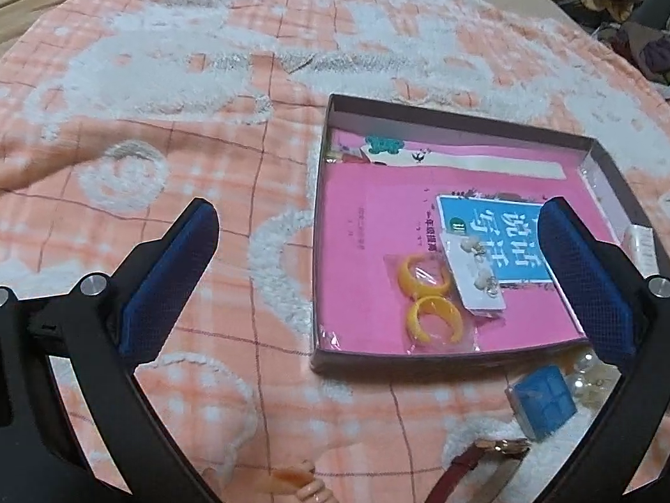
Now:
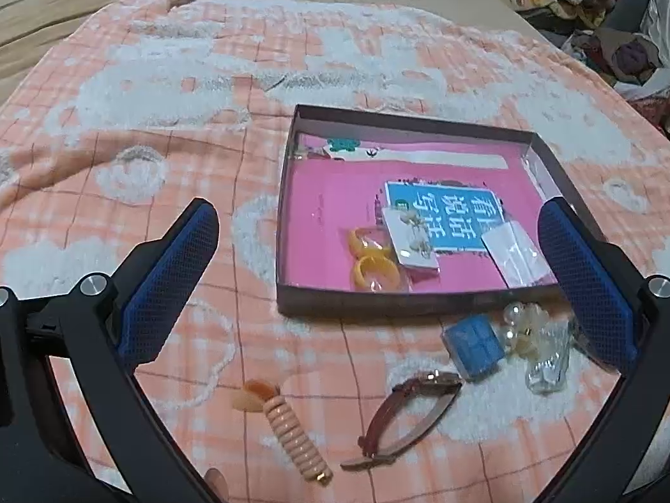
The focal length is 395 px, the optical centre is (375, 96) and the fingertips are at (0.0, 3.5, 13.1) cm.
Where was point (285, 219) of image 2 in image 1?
[320, 243]
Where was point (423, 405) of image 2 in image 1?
[482, 472]
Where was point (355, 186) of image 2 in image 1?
[401, 199]
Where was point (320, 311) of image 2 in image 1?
[364, 367]
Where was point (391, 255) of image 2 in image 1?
[452, 295]
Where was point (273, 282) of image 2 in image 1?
[305, 332]
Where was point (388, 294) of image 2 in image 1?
[451, 355]
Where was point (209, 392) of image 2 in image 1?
[225, 472]
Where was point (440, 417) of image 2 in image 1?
[503, 486]
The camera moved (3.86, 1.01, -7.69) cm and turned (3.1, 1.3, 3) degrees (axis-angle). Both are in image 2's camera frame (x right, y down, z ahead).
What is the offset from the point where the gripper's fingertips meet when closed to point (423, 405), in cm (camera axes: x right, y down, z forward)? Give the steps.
In image 1: (482, 472)
Lens distortion: too large to triangulate
Depth ≈ 20.4 cm
Right of the camera ≈ 3.2 cm
Down from the camera ≈ 20.9 cm
From the fingertips = (right, down, depth) - fingertips = (3.2, 20.9, 20.4) - (0.0, 3.5, 13.1) = (3.2, 17.4, 7.3) cm
Would closing now pinch that exact spot? no
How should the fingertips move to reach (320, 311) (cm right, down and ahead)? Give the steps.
In image 1: (364, 367)
Lens distortion: too large to triangulate
Depth ≈ 24.8 cm
Right of the camera ≈ -3.9 cm
Down from the camera ≈ 15.3 cm
From the fingertips = (right, down, depth) - fingertips = (-3.9, 15.3, 24.8) - (0.0, 3.5, 13.1) = (-3.9, 11.8, 11.7) cm
Would closing now pinch that exact spot? no
